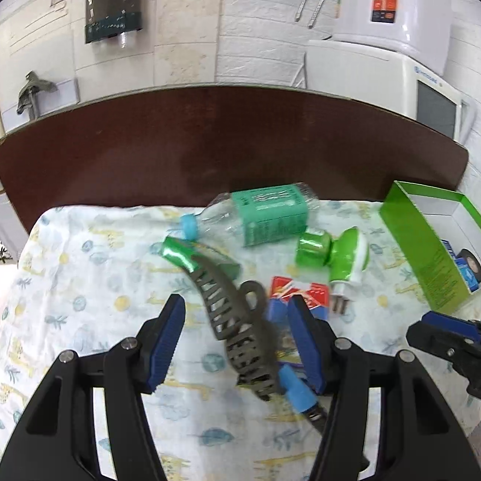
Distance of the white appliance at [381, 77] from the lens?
about 10.2 in
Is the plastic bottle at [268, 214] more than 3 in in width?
nope
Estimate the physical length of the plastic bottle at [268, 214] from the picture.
about 5.8 in
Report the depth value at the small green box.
about 9.1 in
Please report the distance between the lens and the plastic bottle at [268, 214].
about 8.9 in
